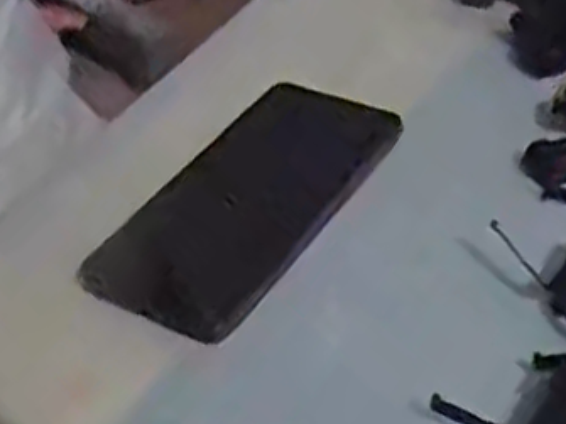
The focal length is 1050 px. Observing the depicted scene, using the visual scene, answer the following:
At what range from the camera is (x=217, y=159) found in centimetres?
50.3

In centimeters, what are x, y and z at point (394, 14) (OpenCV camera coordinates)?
(6.6, -11.7, 61.9)

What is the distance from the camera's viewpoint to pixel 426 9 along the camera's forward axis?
0.62m

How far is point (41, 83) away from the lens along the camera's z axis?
114.0 centimetres

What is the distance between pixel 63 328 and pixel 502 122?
0.24 m

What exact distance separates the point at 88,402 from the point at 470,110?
242 mm

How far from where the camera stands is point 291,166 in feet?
1.66

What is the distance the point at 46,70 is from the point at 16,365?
787mm

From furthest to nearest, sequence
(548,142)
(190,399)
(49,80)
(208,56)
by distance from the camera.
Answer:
1. (49,80)
2. (208,56)
3. (548,142)
4. (190,399)

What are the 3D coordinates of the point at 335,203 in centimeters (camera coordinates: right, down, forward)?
(2.5, -0.4, 49.3)

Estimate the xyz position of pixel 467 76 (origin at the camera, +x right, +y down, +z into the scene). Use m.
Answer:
(0.096, -0.071, 0.547)

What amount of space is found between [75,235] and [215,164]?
0.248 feet

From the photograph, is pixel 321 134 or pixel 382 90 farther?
pixel 382 90

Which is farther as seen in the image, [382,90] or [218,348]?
[382,90]

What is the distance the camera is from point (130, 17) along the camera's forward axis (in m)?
1.67

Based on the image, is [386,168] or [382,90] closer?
[386,168]

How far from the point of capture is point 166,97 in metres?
0.55

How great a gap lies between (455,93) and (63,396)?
9.98 inches

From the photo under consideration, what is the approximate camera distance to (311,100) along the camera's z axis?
539mm

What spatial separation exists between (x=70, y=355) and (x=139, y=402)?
40mm

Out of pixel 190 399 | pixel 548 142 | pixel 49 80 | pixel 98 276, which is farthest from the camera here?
pixel 49 80

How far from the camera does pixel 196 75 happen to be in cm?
56.2

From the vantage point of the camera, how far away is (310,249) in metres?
0.47
